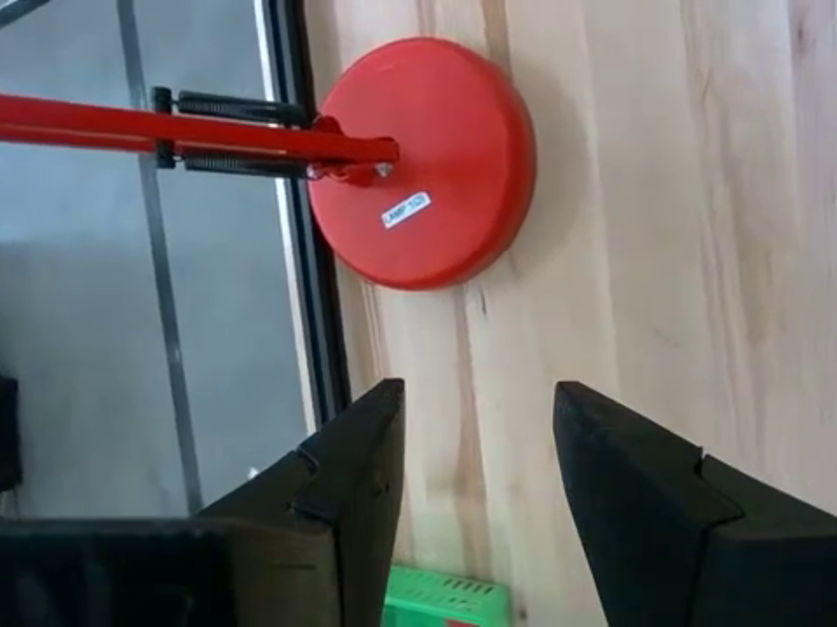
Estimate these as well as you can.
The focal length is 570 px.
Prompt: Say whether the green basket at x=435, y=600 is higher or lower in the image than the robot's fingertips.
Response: lower

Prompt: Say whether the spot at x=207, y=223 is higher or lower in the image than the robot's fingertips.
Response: higher

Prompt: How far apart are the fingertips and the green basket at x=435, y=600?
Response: 272 millimeters

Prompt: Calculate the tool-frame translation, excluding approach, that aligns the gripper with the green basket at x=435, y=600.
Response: left by 11 millimeters, then down by 218 millimeters

